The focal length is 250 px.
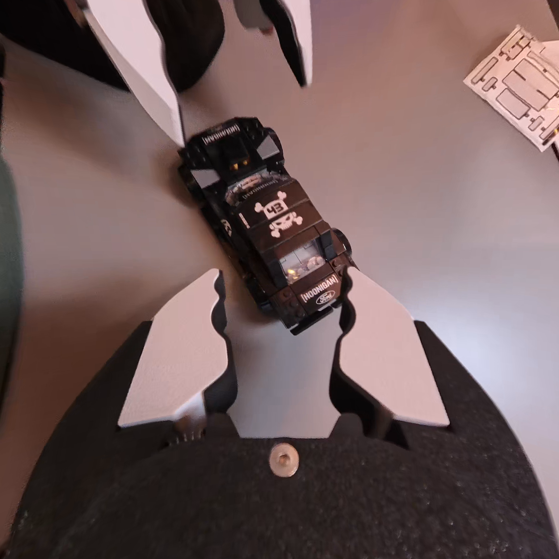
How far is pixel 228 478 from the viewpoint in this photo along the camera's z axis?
4.6cm

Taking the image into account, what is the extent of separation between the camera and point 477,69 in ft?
0.843

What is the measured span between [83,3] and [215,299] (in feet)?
0.419

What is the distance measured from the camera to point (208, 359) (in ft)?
0.248

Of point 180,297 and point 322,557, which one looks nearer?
point 322,557

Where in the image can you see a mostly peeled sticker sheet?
(530,91)

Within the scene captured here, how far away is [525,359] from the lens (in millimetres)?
201

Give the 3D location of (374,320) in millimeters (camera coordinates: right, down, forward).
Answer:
(35, 15, 89)

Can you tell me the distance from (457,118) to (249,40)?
8.43 inches

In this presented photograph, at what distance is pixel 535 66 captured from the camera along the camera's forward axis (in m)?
0.250

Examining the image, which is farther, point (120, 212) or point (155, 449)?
point (120, 212)

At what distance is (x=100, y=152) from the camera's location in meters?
0.203

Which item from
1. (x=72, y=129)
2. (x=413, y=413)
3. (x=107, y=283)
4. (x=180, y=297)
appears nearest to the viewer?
(x=413, y=413)

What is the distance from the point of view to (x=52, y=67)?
215 millimetres

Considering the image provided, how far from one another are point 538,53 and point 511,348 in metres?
0.299

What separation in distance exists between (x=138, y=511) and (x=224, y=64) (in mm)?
304

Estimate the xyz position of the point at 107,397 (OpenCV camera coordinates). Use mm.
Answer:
(-45, 31, 65)

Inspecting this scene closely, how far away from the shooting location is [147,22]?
0.112 m
